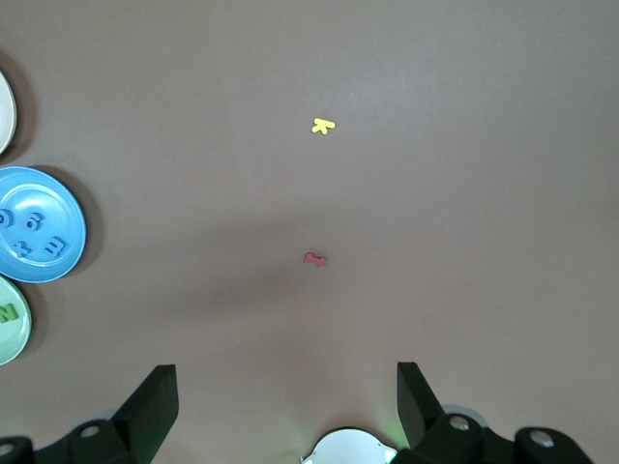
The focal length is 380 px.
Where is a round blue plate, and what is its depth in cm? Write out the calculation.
Location: (42, 217)
Edges: (43, 172), (43, 281)
Apparent span = 281 - 172 = 109 px
Actual span: about 18.8 cm
Depth = focal length * actual span / apparent span = 380 * 18.8 / 109 = 65.5 cm
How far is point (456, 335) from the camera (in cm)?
66.6
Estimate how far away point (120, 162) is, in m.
0.61
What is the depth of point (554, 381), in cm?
68.1
